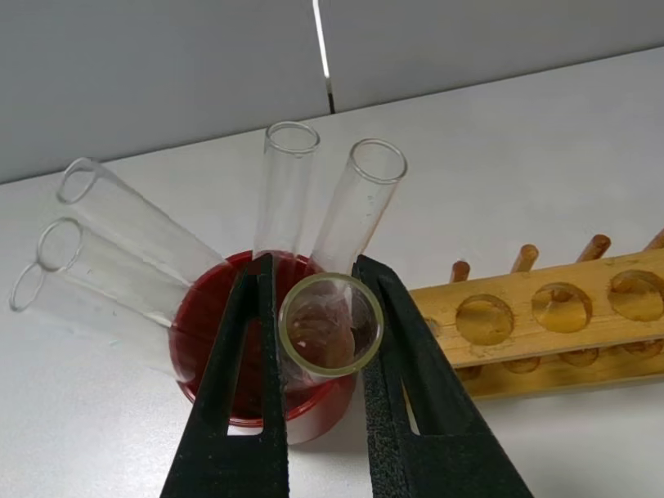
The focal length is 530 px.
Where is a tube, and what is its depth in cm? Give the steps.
Pixel: (341, 240)
Edges: (332, 198), (380, 218)
Span in pixels = sqrt((380 - 332)^2 + (218 - 198)^2) = 52 px
Physical span ≈ 1.9 cm
Depth = focal length * physical span / span in pixels = 530 * 1.9 / 52 = 19.4 cm
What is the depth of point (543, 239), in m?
0.318
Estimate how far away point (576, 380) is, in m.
0.270
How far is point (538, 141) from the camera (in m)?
0.346
